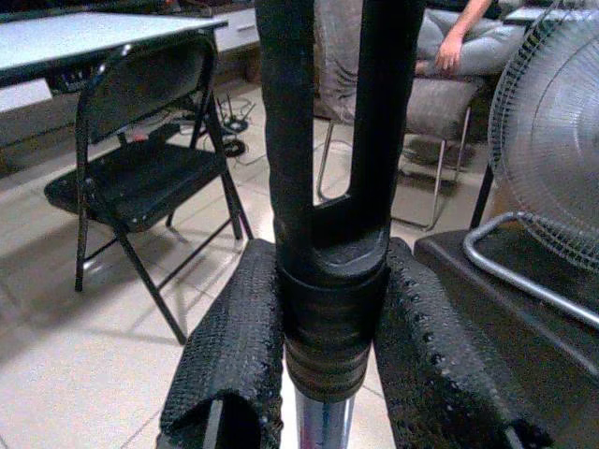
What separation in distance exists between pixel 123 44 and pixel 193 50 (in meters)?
0.150

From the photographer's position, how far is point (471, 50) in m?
1.340

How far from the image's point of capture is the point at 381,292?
0.082 meters

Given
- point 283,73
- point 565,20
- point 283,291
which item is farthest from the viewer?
point 565,20

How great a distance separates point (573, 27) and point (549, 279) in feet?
1.337

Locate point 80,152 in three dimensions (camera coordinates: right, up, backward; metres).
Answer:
(-0.424, 0.132, -0.721)

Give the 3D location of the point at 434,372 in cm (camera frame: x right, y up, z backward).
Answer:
(2.1, -2.3, -5.8)

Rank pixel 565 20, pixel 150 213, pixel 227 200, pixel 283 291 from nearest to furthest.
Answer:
pixel 283 291 < pixel 565 20 < pixel 150 213 < pixel 227 200

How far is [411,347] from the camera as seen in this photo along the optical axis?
0.066 metres

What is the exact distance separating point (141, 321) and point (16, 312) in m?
0.381

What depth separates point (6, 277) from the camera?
118.9 cm

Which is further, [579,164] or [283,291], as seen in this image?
[579,164]

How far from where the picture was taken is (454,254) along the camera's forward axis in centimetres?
75.8

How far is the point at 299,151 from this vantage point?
64 mm

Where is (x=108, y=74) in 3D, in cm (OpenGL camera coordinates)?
(-34.0, 25.9, -66.3)

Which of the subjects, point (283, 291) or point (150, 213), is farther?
point (150, 213)

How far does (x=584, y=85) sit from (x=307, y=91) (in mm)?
637

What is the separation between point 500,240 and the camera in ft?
2.523

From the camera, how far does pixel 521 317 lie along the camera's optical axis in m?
0.639

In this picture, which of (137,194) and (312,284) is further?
(137,194)

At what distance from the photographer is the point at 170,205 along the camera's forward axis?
2.917 ft

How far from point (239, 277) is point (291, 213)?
19 mm

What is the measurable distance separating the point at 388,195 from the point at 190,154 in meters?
1.019
